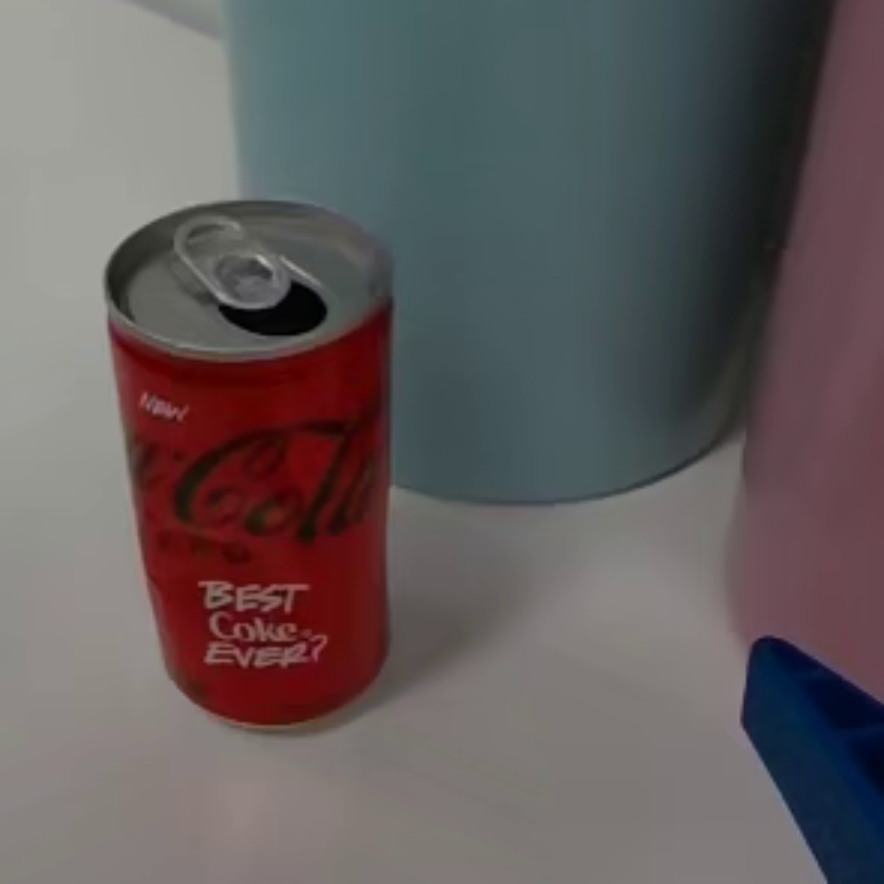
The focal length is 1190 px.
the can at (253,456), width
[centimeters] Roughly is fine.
~5 cm

